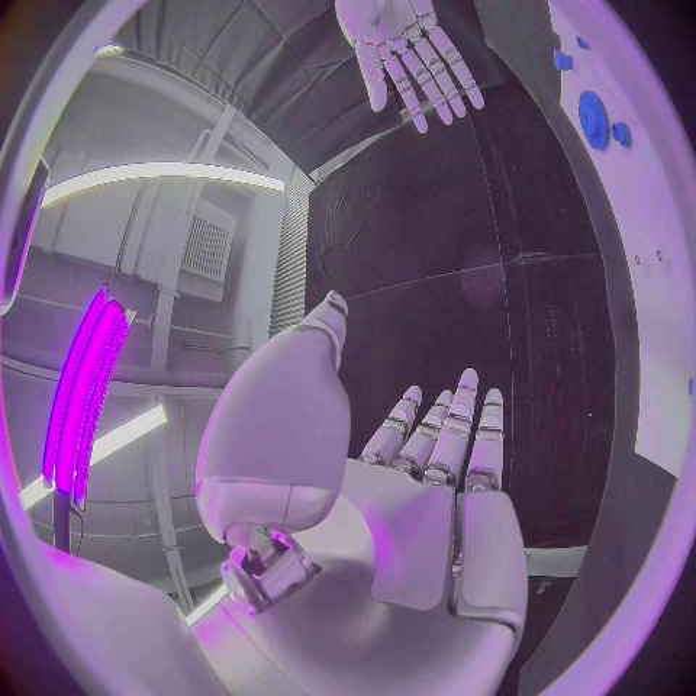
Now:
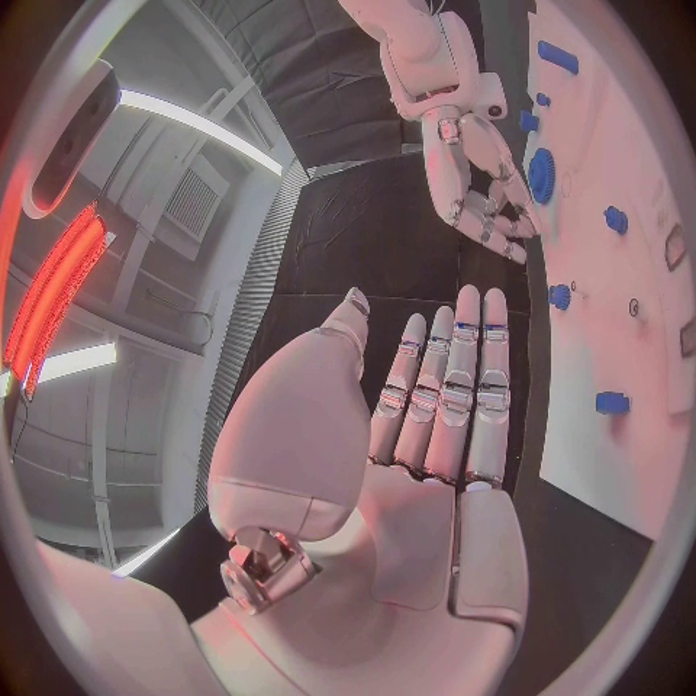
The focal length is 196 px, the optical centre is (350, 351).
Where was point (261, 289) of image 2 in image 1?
[293, 307]
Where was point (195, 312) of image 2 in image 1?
[232, 348]
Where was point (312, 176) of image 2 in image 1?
[316, 179]
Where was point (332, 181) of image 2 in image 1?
[339, 177]
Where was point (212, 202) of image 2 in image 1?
[225, 240]
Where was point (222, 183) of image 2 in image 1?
[230, 218]
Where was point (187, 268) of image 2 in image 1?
[216, 310]
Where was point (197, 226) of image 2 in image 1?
[217, 268]
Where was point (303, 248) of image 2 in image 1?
[326, 254]
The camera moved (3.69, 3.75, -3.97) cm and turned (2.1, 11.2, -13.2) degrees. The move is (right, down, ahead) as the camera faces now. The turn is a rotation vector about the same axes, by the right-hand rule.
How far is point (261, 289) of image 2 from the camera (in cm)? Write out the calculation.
Same point in image 1: (293, 307)
Lens distortion: too large to triangulate
Depth ~ 128.6 cm
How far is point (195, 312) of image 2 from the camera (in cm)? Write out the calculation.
Same point in image 1: (232, 348)
Lens distortion: too large to triangulate
Depth ~ 154.8 cm
